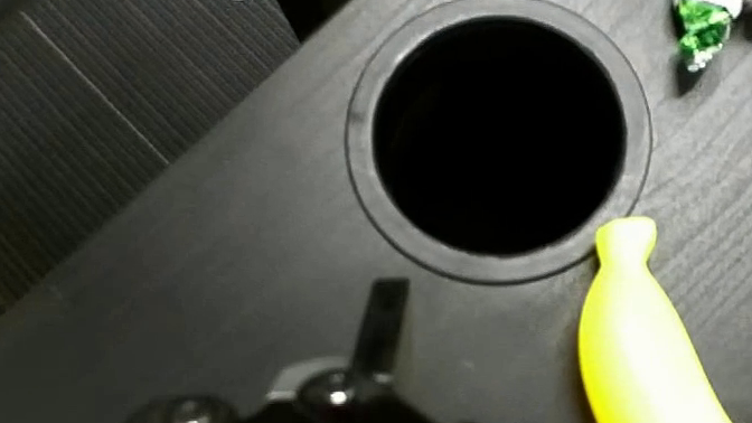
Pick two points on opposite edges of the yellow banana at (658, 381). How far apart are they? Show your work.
True size ≈ 3.2 cm
Opposite edges: (593, 417), (699, 359)
Size in pixels = √((699 - 593)² + (417 - 359)²) = 121 px
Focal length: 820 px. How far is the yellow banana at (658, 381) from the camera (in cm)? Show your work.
Distance = focal length × true size / size in pixels = 820 × 3.2 / 121 = 21.7 cm
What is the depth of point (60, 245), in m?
1.013
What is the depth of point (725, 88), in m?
0.245
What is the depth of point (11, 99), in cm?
106.2
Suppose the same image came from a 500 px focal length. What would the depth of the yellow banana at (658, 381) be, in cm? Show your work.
Distance = focal length × true size / size in pixels = 500 × 3.2 / 121 = 13.2 cm
